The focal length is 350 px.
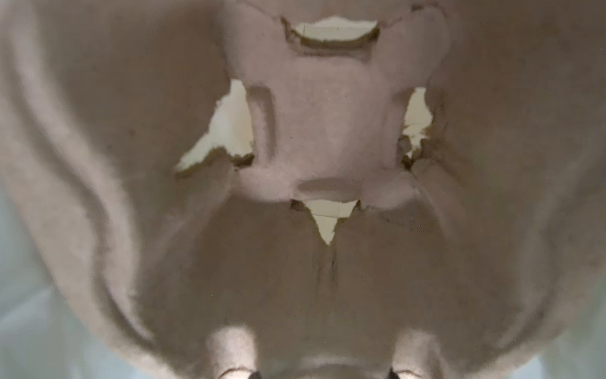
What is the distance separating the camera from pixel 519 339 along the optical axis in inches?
2.92

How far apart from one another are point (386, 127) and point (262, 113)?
31 millimetres

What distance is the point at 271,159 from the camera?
9.4cm

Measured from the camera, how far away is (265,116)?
87mm

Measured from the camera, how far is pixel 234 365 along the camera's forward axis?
8.5 cm

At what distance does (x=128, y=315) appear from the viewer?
0.080m

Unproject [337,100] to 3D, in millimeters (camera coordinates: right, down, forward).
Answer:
(9, -20, 84)

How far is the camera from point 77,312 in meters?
0.079

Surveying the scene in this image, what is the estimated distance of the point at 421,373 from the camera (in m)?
0.082

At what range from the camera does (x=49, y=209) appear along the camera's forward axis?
0.067 meters

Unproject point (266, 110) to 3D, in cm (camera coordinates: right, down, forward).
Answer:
(-0.9, -1.8, 8.6)

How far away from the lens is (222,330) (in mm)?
86

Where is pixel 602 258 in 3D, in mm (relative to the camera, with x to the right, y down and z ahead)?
(59, 13, 65)
